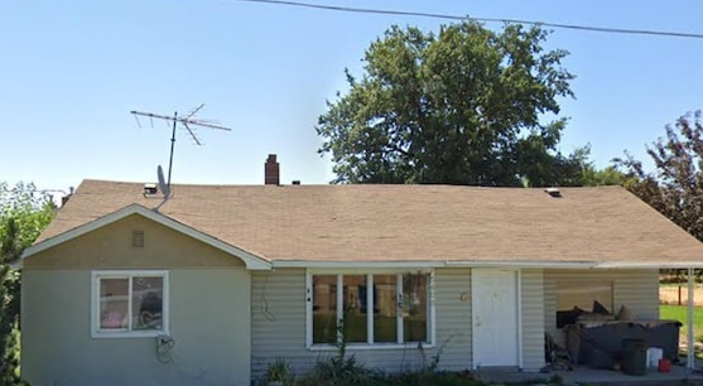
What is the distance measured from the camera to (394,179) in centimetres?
3253

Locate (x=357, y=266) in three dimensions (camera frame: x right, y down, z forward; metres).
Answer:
(0.08, 1.35, 12.86)

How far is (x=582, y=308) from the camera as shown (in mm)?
16109

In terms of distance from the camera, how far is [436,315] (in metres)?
13.8

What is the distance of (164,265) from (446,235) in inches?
247

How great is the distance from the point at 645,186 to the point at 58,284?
52.9 ft

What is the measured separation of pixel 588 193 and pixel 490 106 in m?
13.5

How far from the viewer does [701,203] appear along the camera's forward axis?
18.9 meters

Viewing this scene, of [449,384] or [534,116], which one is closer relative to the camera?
[449,384]

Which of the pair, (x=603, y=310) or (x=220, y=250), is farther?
(x=603, y=310)

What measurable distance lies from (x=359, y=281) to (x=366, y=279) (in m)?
0.15

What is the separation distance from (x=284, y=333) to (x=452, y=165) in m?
20.0

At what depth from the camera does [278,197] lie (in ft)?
55.2

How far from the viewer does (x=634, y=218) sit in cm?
1722

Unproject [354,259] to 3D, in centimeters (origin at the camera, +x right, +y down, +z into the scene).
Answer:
(1, 122, 1290)

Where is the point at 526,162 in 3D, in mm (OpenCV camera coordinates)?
(7689, -1396, 32078)

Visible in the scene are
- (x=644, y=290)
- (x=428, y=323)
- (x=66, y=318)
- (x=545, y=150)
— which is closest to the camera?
(x=66, y=318)

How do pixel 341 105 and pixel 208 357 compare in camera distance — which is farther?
pixel 341 105

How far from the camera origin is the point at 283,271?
12.9 meters

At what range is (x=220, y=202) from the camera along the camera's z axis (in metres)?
16.1

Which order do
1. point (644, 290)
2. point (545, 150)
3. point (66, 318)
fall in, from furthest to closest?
point (545, 150)
point (644, 290)
point (66, 318)

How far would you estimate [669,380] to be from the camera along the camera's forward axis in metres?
13.9

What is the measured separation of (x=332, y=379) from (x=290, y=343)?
0.98 metres
